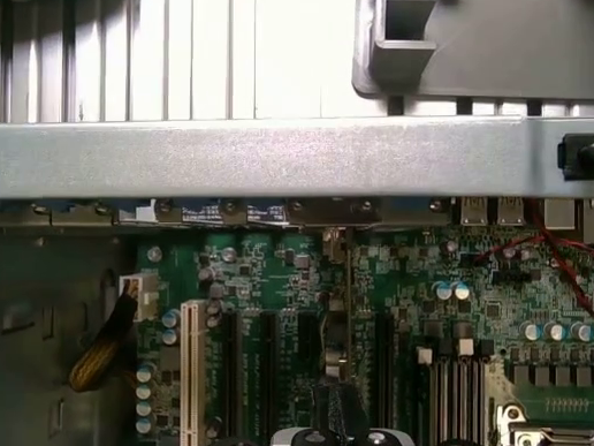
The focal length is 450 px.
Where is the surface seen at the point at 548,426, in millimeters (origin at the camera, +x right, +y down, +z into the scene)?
(131, 106, 231)

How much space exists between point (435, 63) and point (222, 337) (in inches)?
7.64

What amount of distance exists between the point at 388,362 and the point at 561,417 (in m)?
0.096

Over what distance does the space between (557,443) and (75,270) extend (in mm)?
255

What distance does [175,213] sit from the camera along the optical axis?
0.142 metres

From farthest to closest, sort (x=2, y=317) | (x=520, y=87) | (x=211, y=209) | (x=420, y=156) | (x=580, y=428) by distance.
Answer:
(x=520, y=87) → (x=580, y=428) → (x=2, y=317) → (x=211, y=209) → (x=420, y=156)

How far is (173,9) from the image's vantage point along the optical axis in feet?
0.895

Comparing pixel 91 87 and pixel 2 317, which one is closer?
pixel 2 317

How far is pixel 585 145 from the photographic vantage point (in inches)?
3.61

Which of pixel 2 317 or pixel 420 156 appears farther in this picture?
pixel 2 317

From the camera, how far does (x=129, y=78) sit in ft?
0.892

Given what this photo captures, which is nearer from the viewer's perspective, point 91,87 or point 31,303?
point 31,303

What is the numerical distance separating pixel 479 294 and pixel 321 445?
0.541ft

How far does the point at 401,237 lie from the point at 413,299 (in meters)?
0.033

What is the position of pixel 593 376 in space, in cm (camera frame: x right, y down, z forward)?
(15.2, 7.9, 22.8)

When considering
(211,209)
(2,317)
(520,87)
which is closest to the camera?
(211,209)

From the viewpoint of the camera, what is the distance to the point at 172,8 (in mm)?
273

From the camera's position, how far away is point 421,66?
9.39 inches

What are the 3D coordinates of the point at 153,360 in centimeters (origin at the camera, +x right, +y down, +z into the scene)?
(-8.0, 7.6, 25.0)

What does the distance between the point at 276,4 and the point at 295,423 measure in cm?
24.0

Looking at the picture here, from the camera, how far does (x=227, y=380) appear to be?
24.4 cm

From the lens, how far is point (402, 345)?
0.791ft

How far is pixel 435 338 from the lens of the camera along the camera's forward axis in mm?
233
